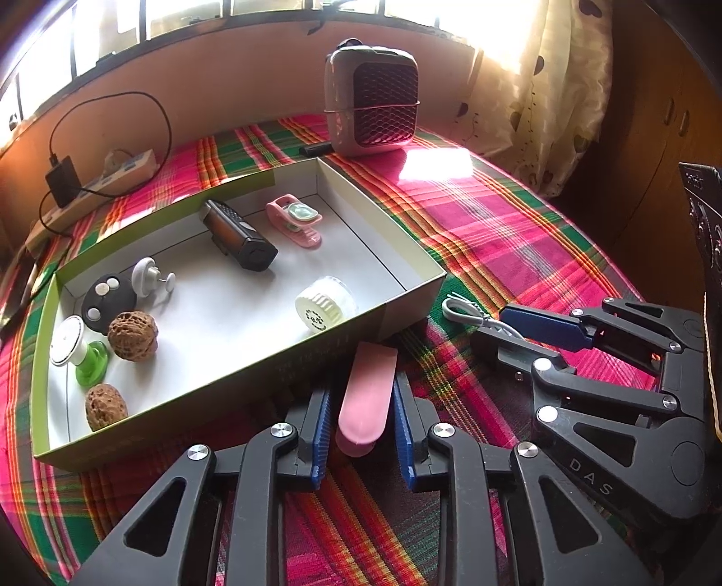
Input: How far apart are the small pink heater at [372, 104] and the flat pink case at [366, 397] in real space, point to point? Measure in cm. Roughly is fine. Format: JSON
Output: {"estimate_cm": 27}
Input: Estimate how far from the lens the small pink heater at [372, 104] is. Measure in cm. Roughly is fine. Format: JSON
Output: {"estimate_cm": 23}
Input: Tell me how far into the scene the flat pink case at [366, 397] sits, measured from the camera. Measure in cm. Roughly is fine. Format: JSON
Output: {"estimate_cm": 10}
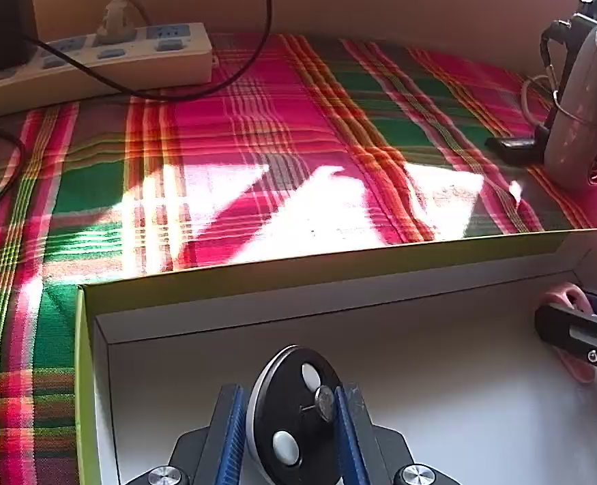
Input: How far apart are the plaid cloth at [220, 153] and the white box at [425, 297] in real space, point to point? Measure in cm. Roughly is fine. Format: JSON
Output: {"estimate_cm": 13}
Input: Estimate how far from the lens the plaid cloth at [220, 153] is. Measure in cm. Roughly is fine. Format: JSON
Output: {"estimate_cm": 22}
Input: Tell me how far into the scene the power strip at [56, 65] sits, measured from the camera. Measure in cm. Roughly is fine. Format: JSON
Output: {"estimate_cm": 24}
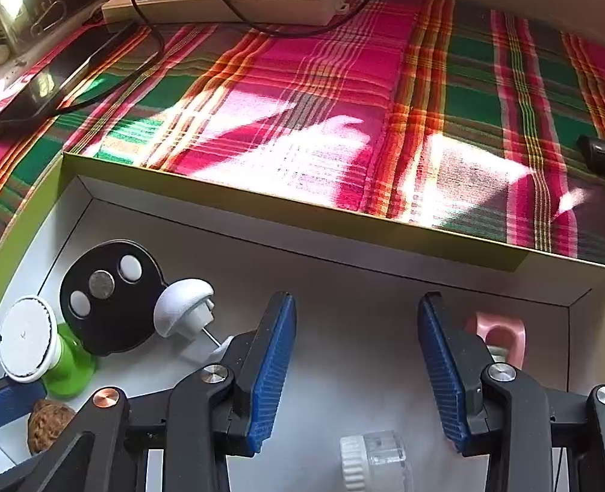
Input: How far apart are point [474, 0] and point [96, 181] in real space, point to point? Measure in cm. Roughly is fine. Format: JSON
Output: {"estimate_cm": 37}
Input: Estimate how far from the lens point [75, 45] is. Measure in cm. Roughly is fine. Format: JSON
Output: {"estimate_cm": 28}
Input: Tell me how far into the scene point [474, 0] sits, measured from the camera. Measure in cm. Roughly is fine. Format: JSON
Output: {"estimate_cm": 28}
